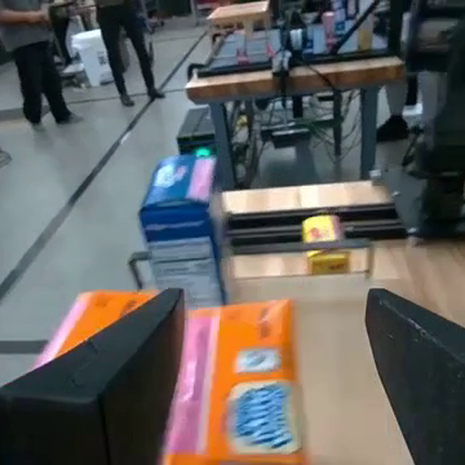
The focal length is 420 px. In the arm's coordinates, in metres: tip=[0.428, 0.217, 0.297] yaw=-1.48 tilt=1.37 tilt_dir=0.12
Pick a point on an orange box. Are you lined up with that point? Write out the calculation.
Orange box: at (240, 386)
Spot straight below the gripper: (295, 389)
Gap right in the image ≈ -0.017 m
Gap up in the image ≈ 0.003 m
Image right, in the arm's axes = (cos(yaw), sin(yaw)) = (cos(-1.48), sin(-1.48)) = (0.091, -0.996)
Image up, in the arm's axes = (-sin(yaw), cos(yaw)) = (0.996, 0.091)
Move = gap right × image right + gap up × image up = -0.017 × (0.091, -0.996) + 0.003 × (0.996, 0.091) = (0.001, 0.017) m
Target = tip + move = (0.428, 0.217) + (0.001, 0.017) = (0.429, 0.234) m
Length of the move = √(0.001² + 0.017²) = 0.017 m
Lined up (within 0.02 m)? 0.017 < 0.02, so yes
